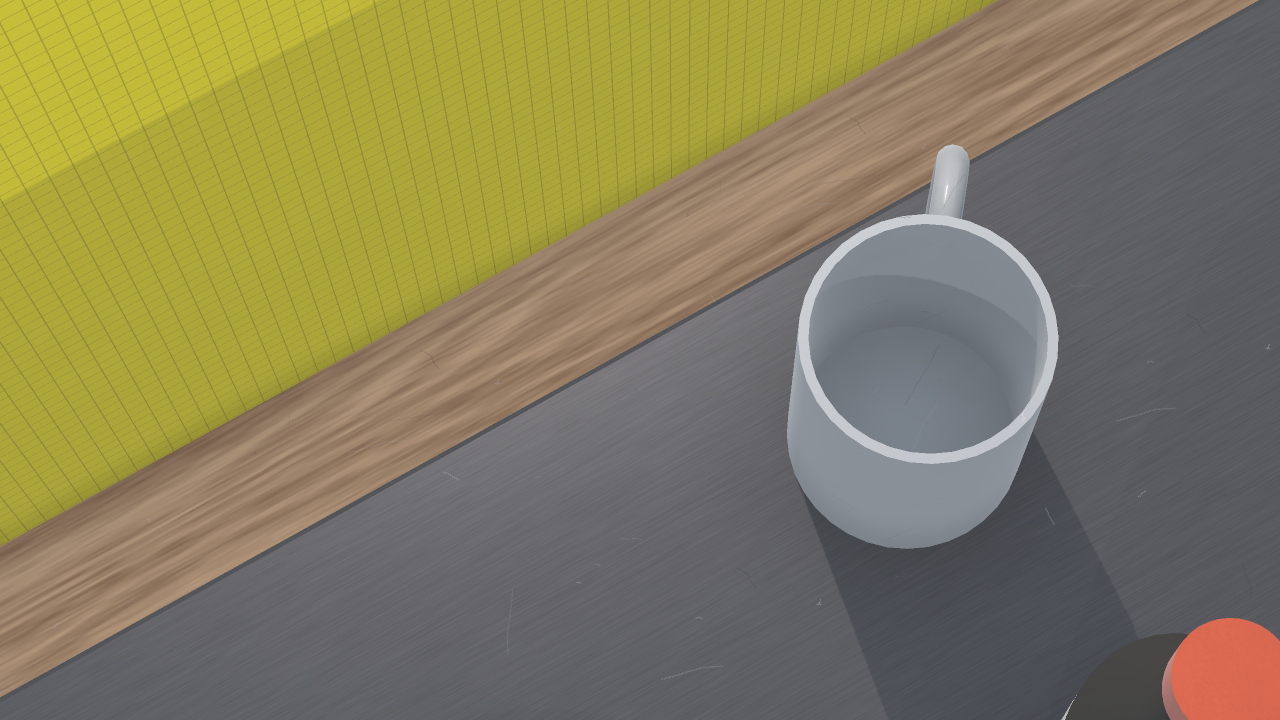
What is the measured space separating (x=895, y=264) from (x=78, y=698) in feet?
0.944

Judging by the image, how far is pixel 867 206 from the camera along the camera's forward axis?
75.95 inches

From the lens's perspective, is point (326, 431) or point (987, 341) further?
point (326, 431)

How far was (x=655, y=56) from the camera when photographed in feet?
5.707

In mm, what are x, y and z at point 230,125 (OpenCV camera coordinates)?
(-181, -104, 1523)

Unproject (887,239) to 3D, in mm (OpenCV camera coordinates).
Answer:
(72, -35, 1008)

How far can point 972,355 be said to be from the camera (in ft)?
3.601

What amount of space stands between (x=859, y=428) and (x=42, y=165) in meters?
0.494

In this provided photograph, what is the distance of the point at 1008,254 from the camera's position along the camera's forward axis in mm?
997

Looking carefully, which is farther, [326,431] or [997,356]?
[326,431]

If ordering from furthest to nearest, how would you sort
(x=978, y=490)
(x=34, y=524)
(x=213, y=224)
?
(x=34, y=524) → (x=213, y=224) → (x=978, y=490)

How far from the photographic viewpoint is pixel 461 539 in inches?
42.80

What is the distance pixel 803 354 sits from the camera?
0.989 metres

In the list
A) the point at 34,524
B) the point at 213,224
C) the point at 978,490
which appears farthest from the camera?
the point at 34,524

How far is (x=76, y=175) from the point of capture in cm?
148.2

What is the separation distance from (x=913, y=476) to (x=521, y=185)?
833 millimetres

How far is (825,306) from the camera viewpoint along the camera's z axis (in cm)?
103.0

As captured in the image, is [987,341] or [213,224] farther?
[213,224]

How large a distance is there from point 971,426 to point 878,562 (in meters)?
0.053

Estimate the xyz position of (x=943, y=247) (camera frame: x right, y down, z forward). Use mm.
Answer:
(90, -33, 1019)

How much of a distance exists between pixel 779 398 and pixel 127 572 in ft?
2.784

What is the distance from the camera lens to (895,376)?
3.596 ft

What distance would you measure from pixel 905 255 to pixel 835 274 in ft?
0.099
